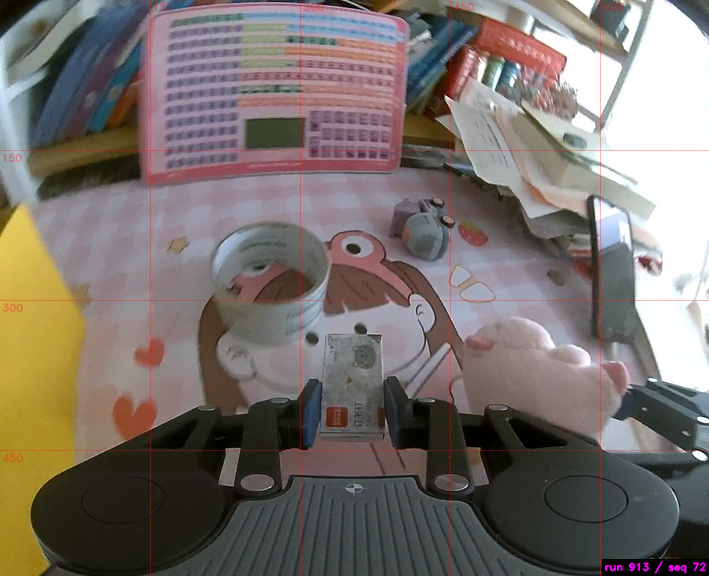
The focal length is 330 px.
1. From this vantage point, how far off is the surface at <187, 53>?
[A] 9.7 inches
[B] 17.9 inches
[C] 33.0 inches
A
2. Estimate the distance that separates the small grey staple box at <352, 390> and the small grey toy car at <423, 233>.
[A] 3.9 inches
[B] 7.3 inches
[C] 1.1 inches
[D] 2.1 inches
B
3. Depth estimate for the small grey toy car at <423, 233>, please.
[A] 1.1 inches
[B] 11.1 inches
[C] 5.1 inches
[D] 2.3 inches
B
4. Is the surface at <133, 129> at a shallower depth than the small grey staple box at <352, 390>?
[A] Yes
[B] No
B
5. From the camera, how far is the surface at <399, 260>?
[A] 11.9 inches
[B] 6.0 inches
A
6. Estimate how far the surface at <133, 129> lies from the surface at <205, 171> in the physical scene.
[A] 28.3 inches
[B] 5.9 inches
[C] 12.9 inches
B
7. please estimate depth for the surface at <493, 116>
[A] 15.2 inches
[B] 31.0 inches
A
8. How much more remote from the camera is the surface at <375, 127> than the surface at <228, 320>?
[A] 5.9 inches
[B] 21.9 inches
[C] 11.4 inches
A
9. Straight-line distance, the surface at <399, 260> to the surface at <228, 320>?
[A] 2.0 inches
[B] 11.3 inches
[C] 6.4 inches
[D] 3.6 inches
C
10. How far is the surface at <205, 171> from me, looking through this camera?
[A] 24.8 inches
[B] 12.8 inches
B
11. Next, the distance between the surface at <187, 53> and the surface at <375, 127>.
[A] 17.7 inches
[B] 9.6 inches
B
